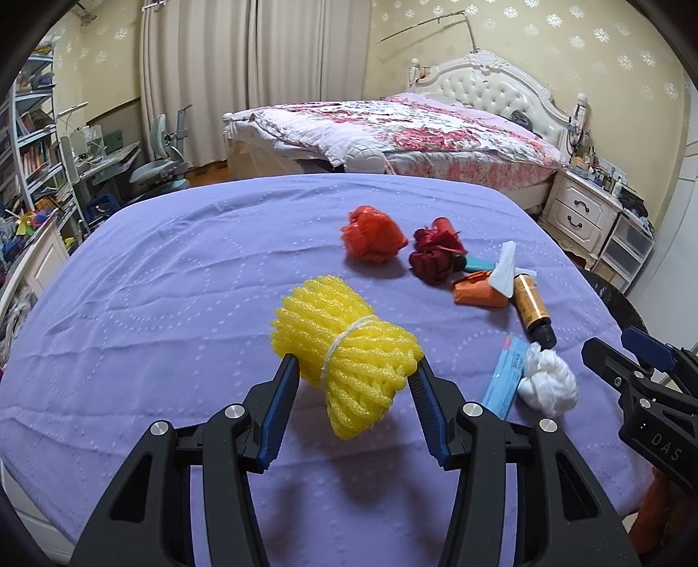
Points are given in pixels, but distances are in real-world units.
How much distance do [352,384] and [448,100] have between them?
106.71 inches

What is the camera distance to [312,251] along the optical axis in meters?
0.258

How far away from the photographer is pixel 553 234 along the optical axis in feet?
4.916

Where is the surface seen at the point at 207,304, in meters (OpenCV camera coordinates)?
(-0.121, 0.010, 0.199)

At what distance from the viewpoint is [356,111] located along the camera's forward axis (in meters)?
1.146

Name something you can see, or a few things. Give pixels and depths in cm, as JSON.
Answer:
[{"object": "blue packet", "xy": [506, 374], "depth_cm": 15.6}, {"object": "white paper wad", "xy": [547, 384], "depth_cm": 12.6}, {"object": "orange wrapper", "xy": [477, 296], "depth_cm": 20.7}, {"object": "purple-covered worktop", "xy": [175, 305], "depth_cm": 19.5}, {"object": "dark red crumpled bag", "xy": [434, 257], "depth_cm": 22.0}, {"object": "orange crumpled bag", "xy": [373, 235], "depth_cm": 22.5}]

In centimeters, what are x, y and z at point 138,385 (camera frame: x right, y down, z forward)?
(-15.5, 6.7, 13.9)

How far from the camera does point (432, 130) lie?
78.9cm

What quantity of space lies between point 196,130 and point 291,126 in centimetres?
203.6

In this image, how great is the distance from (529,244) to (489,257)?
3.56 inches

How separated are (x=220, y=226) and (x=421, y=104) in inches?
92.86

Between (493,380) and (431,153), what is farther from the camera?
(431,153)

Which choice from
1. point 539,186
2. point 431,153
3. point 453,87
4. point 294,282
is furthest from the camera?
point 453,87

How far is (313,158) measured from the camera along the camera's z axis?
0.669 m

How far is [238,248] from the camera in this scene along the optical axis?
0.257 meters

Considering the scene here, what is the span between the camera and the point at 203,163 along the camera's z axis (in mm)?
2250

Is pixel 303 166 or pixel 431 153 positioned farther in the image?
pixel 303 166

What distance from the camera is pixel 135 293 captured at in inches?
7.97
